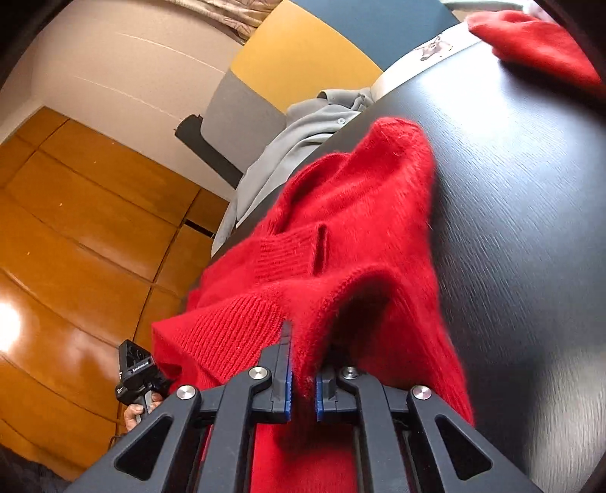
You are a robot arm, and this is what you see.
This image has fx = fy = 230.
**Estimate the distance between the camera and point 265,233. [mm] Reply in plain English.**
The depth at point 265,233 is 230 mm.

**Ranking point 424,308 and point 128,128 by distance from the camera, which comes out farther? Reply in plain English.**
Ranking point 424,308 and point 128,128 by depth, the farther comes out as point 128,128.

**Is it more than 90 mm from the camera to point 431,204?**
yep

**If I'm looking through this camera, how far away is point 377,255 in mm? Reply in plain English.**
The camera sees point 377,255 at a depth of 119 mm.

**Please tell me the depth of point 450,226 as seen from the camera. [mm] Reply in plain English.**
The distance from the camera to point 450,226 comes out to 101 mm.

